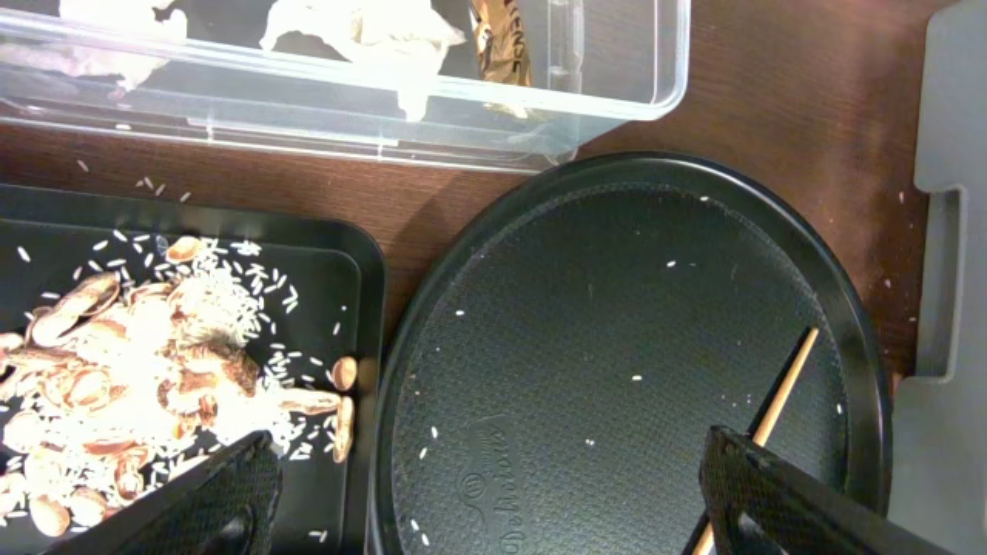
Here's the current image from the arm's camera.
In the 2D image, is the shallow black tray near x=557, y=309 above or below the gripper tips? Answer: Above.
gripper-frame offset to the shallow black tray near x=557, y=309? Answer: Right 0.039m, down 0.080m, forward 0.197m.
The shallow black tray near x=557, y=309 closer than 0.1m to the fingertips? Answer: No.
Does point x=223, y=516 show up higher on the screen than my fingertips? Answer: No.
